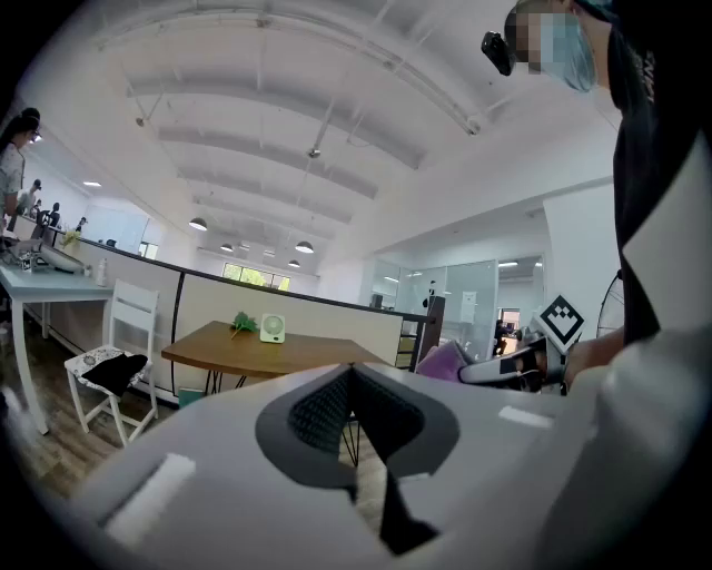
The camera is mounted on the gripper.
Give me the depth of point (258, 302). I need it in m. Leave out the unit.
1.03
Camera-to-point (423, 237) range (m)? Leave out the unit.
2.53
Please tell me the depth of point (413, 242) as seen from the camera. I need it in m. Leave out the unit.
2.77
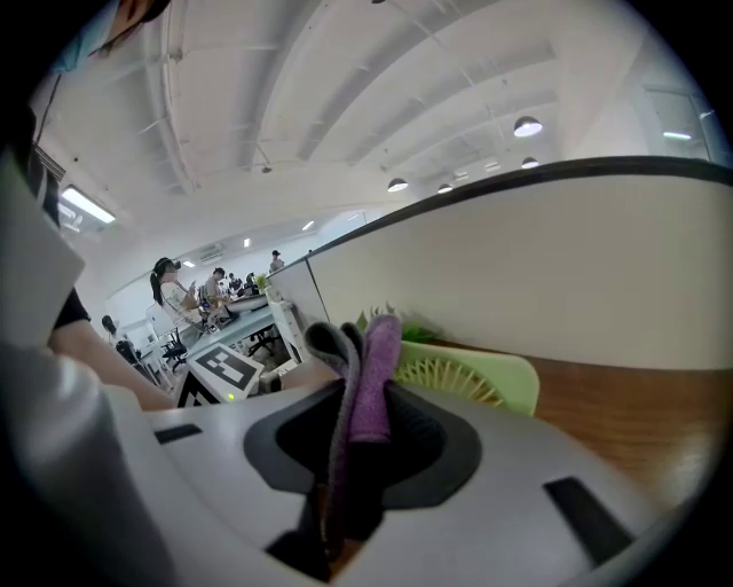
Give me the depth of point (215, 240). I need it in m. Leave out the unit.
2.89
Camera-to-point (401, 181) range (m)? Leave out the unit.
3.74
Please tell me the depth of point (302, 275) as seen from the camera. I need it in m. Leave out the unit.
0.82
